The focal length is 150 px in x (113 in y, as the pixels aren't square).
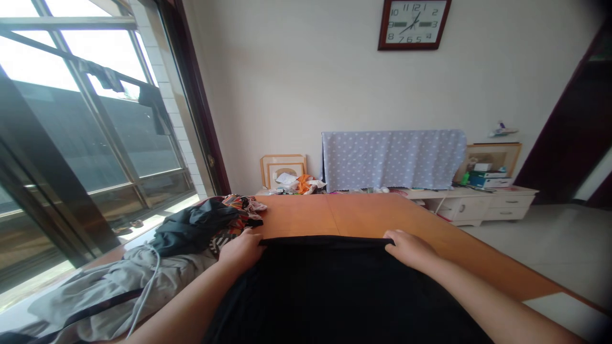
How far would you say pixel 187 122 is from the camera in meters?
1.192

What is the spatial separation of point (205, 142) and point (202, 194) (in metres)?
0.723

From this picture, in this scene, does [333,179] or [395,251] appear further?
[333,179]

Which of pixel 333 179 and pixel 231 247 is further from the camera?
pixel 333 179

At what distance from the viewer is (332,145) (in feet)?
4.336

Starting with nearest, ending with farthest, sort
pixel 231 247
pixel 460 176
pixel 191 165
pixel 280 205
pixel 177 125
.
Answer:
1. pixel 231 247
2. pixel 280 205
3. pixel 177 125
4. pixel 191 165
5. pixel 460 176

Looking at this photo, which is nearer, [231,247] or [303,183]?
[231,247]

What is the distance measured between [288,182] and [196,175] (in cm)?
87.6

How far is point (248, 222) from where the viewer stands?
62.1 centimetres

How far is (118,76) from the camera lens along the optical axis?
1.488 metres

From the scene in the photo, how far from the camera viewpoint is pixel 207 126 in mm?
1227

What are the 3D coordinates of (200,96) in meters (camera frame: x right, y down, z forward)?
(-0.809, -0.799, 1.153)

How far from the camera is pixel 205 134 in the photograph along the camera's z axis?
1.242 metres

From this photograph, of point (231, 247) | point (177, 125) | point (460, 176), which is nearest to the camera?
point (231, 247)

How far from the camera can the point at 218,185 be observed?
4.793 feet

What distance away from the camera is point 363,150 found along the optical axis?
1.390 meters

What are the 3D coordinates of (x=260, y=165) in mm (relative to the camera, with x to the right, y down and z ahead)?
(-516, -158, 1684)

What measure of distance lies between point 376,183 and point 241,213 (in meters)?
1.340

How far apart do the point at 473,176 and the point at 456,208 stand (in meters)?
0.523

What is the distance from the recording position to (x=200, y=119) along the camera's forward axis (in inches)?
47.00

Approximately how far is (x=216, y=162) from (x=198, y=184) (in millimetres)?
399

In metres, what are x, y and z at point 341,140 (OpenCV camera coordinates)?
(0.296, -0.408, 1.313)

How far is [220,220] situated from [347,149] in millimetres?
1195
